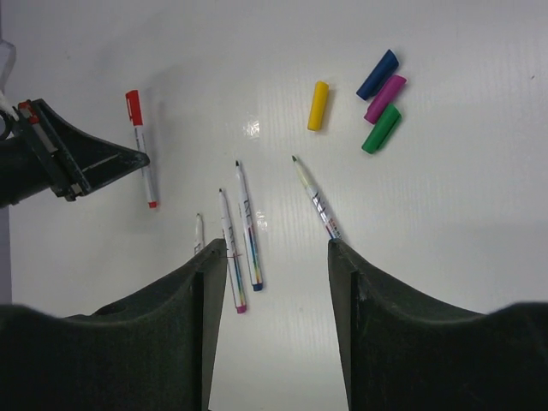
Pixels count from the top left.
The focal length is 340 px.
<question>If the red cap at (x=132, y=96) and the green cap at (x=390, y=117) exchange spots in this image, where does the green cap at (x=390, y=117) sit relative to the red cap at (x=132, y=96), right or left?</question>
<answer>left</answer>
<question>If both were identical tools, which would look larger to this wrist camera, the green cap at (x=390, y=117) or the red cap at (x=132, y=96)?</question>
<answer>the green cap</answer>
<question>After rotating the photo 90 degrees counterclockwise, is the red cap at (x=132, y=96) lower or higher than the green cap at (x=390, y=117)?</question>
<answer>lower</answer>
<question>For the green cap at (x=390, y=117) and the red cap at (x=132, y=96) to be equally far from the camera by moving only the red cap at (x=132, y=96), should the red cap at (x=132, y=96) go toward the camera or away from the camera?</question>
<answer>toward the camera</answer>
